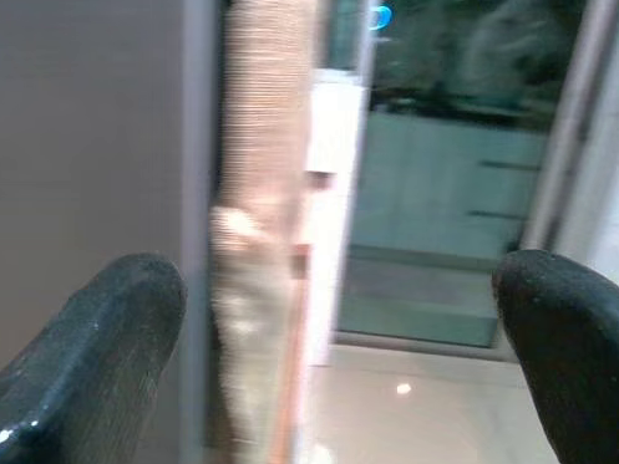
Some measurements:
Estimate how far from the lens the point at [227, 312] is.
29.2 centimeters.

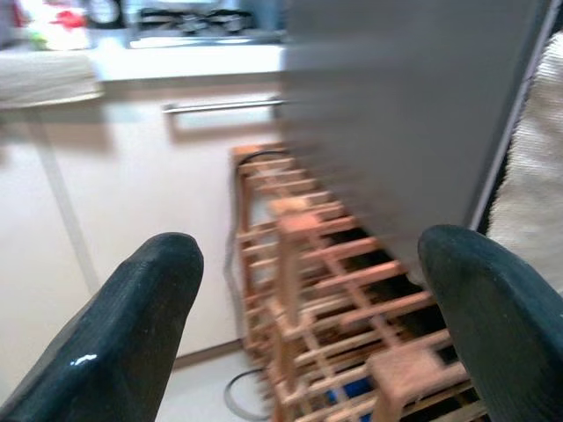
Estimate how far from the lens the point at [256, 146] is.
65.5 centimeters.

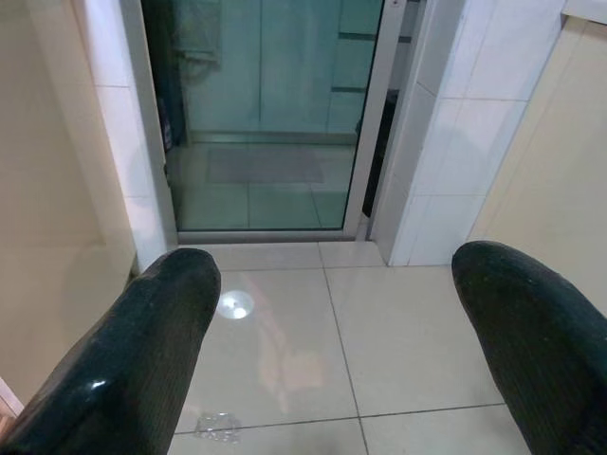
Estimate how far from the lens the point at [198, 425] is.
77.9 centimeters.

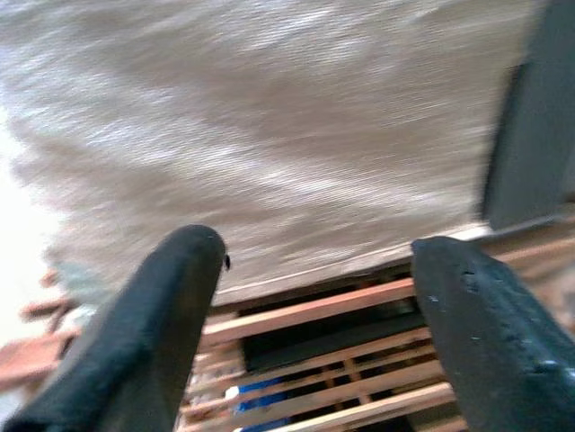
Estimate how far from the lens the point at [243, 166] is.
23.3 centimeters.

